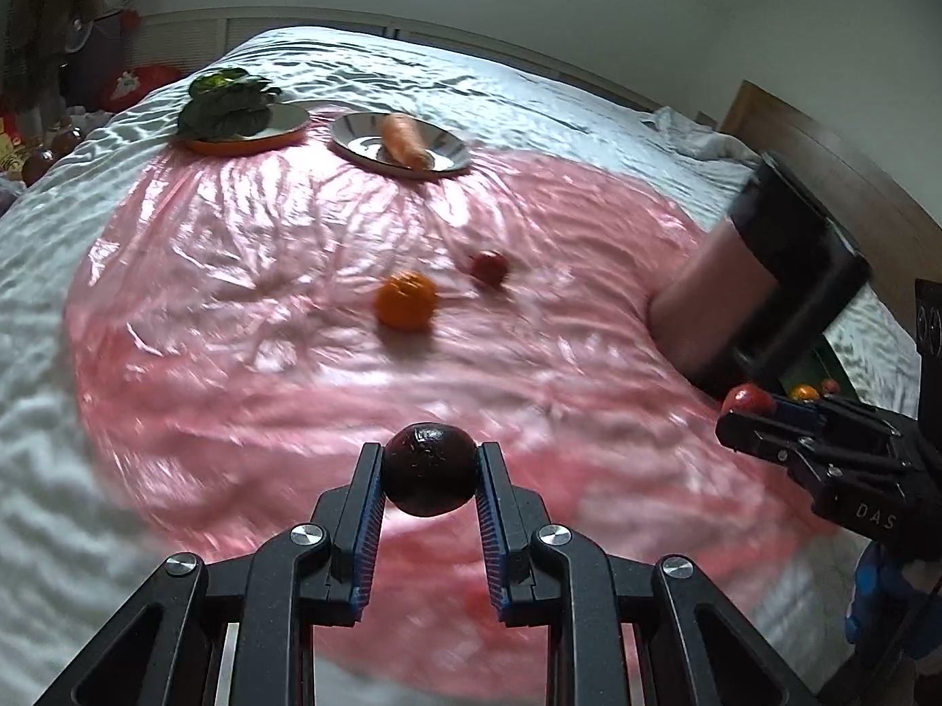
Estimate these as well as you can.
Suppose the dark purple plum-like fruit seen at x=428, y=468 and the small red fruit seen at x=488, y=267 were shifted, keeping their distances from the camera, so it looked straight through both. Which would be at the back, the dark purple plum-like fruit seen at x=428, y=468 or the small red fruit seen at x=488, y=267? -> the small red fruit
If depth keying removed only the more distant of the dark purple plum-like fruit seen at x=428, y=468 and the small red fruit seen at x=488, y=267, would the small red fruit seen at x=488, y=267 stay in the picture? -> no
